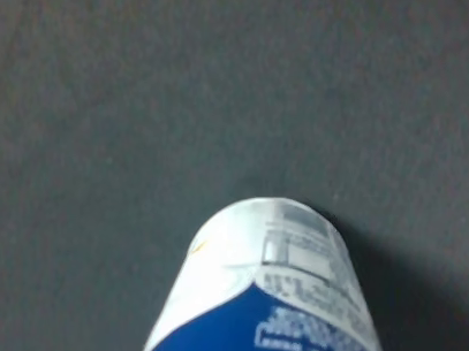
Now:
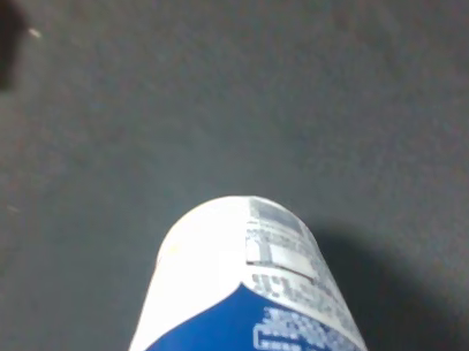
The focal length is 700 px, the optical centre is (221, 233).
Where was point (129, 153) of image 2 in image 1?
[121, 119]
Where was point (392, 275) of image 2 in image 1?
[444, 272]
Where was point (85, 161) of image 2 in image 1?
[68, 128]
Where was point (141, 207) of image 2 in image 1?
[136, 186]
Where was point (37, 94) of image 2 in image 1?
[6, 44]
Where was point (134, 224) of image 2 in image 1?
[128, 207]
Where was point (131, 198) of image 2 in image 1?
[125, 174]
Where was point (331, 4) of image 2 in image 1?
out of view
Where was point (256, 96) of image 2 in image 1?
[280, 47]
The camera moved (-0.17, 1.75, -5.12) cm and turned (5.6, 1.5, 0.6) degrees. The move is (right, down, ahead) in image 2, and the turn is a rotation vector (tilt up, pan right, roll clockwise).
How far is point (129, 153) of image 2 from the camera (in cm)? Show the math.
In image 1: (121, 119)
Lens distortion: small
With the camera's turn undone = (121, 119) rotated by (-5.6, -1.5, -0.6) degrees = (103, 189)
Shift in y = 189 − 153 = 36 px
Pixels from centre = 189 − 233 = -44 px
Depth = (focal length × move down − pixels from centre × move ahead) / shift = (700 × 1.75 − (-44) × (-5.12)) / 36 = (1225 − 225.28) / 36 = 999.72 / 36 = 27.8 cm
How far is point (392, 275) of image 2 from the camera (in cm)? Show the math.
In image 1: (444, 272)
Lens distortion: small
With the camera's turn undone = (444, 272) rotated by (-5.6, -1.5, -0.6) degrees = (427, 338)
Shift in y = 338 − 275 = 63 px
Pixels from centre = 338 − 233 = 105 px
Depth = (focal length × move down − pixels from centre × move ahead) / shift = (700 × 1.75 − 105 × (-5.12)) / 63 = (1225 − (-537.6)) / 63 = 1762.6 / 63 = 28.0 cm
